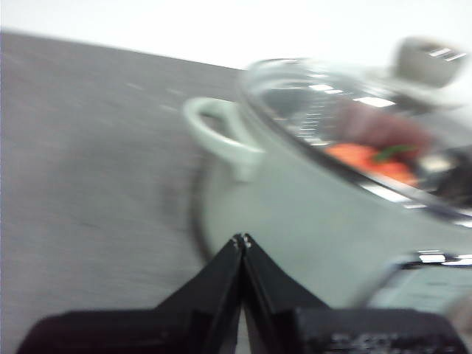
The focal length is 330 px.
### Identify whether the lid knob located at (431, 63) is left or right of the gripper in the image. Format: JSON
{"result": "right"}

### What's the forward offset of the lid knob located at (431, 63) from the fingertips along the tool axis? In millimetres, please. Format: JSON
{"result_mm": 114}

